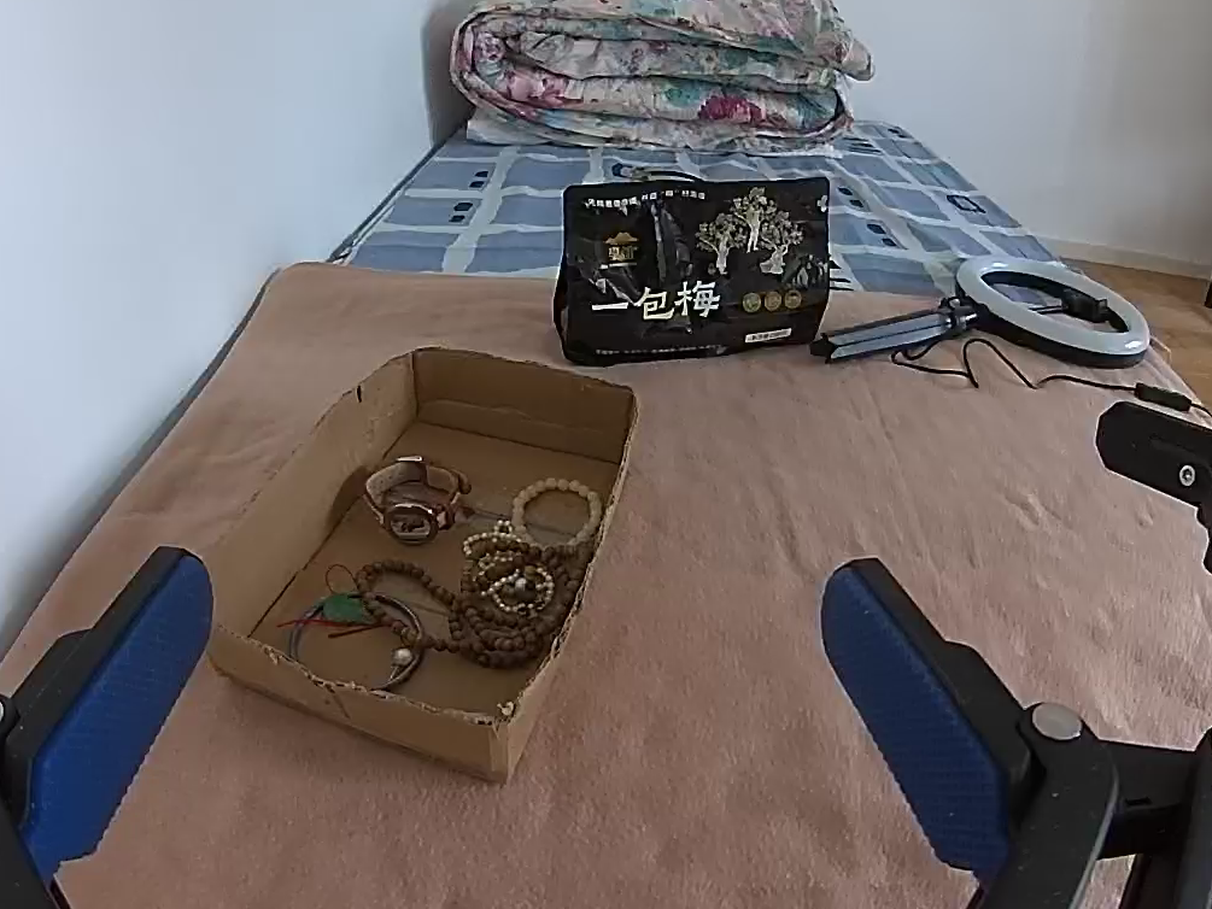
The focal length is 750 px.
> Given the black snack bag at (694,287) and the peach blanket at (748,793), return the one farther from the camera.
It would be the black snack bag.
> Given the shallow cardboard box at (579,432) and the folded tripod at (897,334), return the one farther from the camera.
It would be the folded tripod.
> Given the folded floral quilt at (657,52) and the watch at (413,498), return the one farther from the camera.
It would be the folded floral quilt.
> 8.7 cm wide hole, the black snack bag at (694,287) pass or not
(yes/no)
No.
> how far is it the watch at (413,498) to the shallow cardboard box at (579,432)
It's about 11.9 cm.
